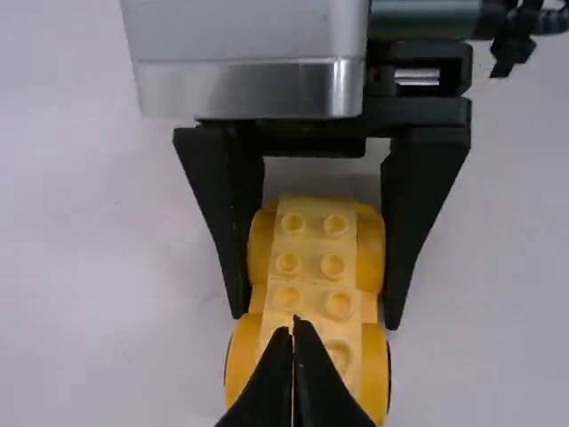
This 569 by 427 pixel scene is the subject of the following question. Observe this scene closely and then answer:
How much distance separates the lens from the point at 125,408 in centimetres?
14.6

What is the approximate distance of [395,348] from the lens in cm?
14.9

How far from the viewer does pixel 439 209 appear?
117 millimetres

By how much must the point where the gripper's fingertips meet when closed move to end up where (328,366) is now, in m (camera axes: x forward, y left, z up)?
(-0.026, -0.007, 0.005)

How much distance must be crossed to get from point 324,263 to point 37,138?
222 mm

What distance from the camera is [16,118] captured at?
24.3cm

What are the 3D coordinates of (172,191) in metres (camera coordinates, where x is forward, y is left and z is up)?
(0.200, 0.069, 0.015)

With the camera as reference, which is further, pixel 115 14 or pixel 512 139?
pixel 115 14

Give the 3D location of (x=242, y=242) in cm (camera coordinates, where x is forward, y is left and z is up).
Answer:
(13.6, 1.9, -1.0)

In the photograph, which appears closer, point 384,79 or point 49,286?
point 384,79

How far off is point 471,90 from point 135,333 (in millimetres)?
239

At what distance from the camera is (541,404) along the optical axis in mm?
135

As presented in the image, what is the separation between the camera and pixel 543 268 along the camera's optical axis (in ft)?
0.527

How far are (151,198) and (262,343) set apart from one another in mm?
119

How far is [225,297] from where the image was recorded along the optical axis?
16.7 centimetres

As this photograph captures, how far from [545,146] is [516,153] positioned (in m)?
0.017

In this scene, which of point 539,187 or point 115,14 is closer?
point 539,187

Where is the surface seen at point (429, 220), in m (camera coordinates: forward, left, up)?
(0.119, -0.047, -0.001)

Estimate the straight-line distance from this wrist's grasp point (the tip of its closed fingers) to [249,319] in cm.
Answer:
3.9

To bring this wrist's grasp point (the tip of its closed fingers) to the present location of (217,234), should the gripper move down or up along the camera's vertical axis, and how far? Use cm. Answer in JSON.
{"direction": "up", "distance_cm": 2.8}

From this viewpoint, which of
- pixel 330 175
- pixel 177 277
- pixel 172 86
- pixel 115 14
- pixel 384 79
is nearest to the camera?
pixel 172 86

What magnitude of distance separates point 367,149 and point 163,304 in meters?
0.139

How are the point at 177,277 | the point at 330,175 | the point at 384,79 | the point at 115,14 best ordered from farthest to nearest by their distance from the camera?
the point at 115,14
the point at 330,175
the point at 177,277
the point at 384,79

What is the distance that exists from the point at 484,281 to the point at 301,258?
92 millimetres

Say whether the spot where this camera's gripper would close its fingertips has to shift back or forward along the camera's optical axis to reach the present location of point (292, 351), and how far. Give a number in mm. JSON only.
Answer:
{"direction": "back", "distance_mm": 18}

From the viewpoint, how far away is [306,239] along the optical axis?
13.5cm

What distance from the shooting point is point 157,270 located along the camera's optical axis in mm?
176
